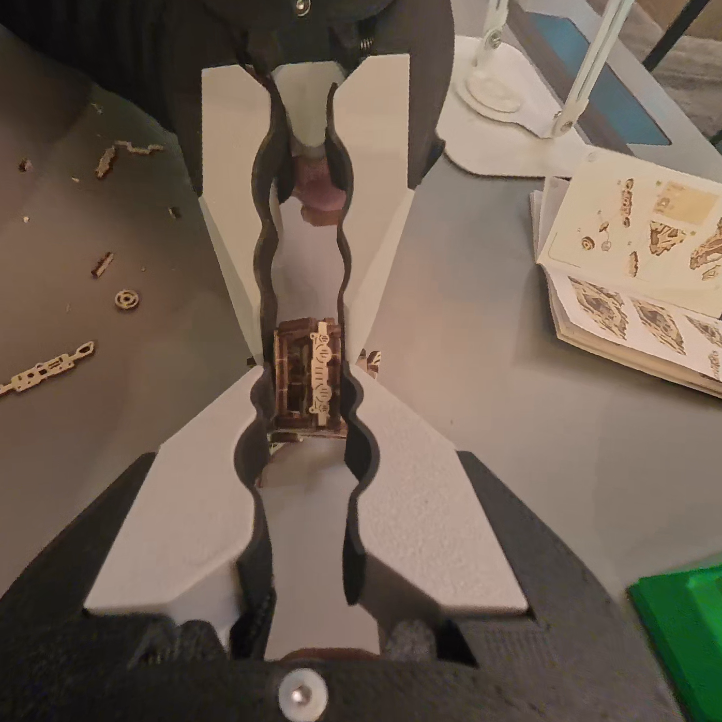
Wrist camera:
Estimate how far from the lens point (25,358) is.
20.0 centimetres
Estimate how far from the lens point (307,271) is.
29.1 centimetres
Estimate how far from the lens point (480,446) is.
25.9 centimetres
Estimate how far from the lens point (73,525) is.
6.6 centimetres
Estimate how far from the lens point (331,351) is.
13.5 centimetres
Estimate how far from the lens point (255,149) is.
14.8 centimetres
